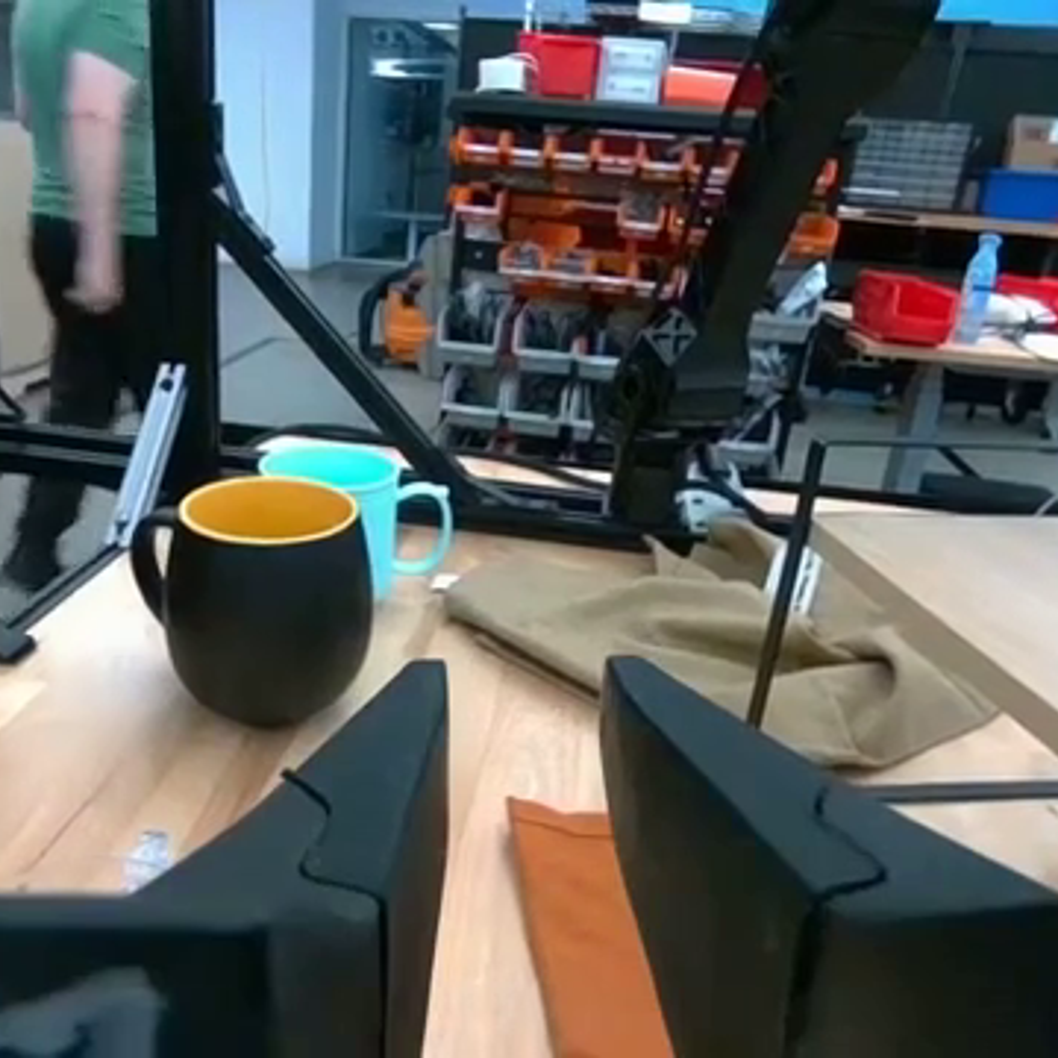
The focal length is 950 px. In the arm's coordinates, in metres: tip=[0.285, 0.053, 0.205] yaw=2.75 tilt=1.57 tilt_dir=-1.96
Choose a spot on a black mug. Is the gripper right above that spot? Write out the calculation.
Black mug: at (260, 601)
Where the gripper would land: below the picture
Gap right in the picture ≈ -0.082 m
Gap up in the picture ≈ 0.299 m
Picture right, in the arm's axes = (cos(yaw), sin(yaw)) = (cos(2.75), sin(2.75)) = (-0.924, 0.382)
Picture up, in the arm's axes = (-sin(yaw), cos(yaw)) = (-0.382, -0.924)
Move = gap right · picture right + gap up · picture up = -0.082 · (-0.924, 0.382) + 0.299 · (-0.382, -0.924) = (-0.038, -0.308) m
Goal = tip + move = (0.285, 0.053) + (-0.038, -0.308) = (0.247, -0.255) m
Length of the move = √((-0.038)² + (-0.308)²) = 0.310 m
Lined up (within 0.02 m)? 0.310 ≥ 0.02, so no
